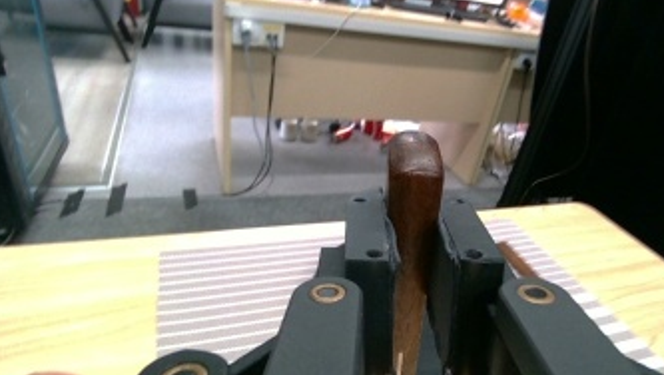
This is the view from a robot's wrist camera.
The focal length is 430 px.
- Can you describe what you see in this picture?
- My dark gripper is holding an upright brown wooden piece above a light wood table with a striped mat, with a desk and some cables in the background.
- closest to cam between the point at (x=413, y=224) and pixel (x=535, y=4)?
- It's the point at (x=413, y=224).
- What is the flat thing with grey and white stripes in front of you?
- A striped mat
